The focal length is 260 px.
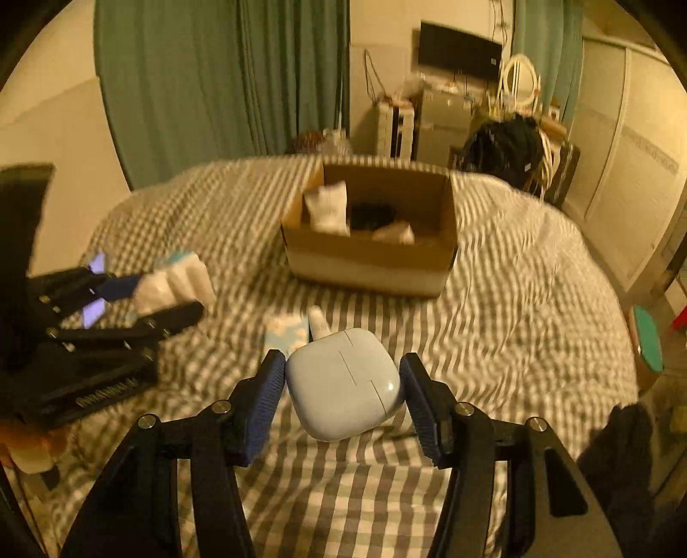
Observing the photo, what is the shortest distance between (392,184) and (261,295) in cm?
28.3

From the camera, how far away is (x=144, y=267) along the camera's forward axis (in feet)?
1.353

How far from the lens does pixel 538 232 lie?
1.537 feet

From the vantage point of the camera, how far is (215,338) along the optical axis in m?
0.327

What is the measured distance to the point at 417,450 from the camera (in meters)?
0.194

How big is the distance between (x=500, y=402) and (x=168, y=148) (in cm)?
164.3

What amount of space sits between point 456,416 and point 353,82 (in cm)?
245.4

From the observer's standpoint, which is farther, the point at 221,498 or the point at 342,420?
the point at 342,420

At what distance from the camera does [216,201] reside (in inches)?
21.10

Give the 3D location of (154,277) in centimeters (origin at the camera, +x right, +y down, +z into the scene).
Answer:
(-12.7, -0.7, 14.6)

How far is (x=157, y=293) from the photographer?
0.464 ft

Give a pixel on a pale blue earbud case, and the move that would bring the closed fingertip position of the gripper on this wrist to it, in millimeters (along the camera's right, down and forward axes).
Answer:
(343, 388), offset (-1, 4, -26)

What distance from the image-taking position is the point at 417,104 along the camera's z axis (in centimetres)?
159.7

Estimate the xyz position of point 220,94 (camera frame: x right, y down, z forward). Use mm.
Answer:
(-905, -1434, 1410)

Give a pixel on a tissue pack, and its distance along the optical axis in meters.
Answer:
(285,332), 0.307 meters

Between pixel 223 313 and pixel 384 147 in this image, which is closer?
pixel 223 313

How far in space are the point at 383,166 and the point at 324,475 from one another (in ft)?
1.417

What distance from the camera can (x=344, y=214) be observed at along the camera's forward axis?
14.21 inches

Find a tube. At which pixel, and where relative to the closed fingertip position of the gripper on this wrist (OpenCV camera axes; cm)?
(317, 320), offset (-3.2, 0.4, 20.0)

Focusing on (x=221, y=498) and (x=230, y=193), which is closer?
(x=221, y=498)
